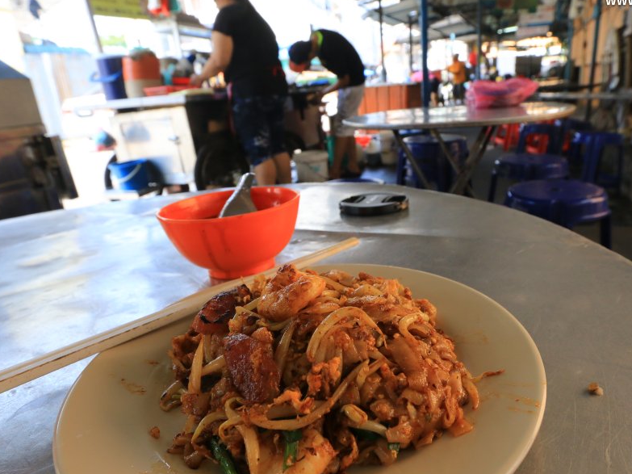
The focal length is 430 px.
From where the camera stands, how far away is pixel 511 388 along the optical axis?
1.66 feet

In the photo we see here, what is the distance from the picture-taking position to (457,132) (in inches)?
475

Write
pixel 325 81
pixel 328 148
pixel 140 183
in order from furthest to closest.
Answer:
pixel 325 81 > pixel 328 148 > pixel 140 183

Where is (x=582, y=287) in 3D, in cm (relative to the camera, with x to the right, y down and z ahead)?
(59, 11, 91)

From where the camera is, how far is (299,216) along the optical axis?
1.69m

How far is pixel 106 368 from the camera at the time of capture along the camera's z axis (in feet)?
2.13

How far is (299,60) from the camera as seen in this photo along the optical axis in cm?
576

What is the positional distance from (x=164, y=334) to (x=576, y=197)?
244 cm

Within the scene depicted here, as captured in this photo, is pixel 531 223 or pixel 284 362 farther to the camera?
pixel 531 223

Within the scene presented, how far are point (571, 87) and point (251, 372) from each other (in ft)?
33.6

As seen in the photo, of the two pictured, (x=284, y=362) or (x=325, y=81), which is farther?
(x=325, y=81)

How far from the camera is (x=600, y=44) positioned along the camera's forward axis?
38.2 ft

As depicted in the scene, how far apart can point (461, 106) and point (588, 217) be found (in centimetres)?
299

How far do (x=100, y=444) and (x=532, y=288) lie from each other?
86 centimetres

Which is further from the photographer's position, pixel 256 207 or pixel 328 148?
pixel 328 148

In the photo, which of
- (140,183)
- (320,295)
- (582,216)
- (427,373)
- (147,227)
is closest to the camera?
(427,373)

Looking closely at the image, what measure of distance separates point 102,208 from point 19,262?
62 centimetres

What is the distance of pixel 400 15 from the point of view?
1670cm

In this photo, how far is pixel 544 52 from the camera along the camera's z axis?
31.4 metres

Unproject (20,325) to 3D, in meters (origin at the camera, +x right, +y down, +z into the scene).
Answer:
(-0.69, 0.21, 1.08)

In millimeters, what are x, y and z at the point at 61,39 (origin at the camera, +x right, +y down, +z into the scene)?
(-5306, -4143, 9618)

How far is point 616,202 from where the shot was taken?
16.8ft

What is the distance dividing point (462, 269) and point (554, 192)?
182 centimetres
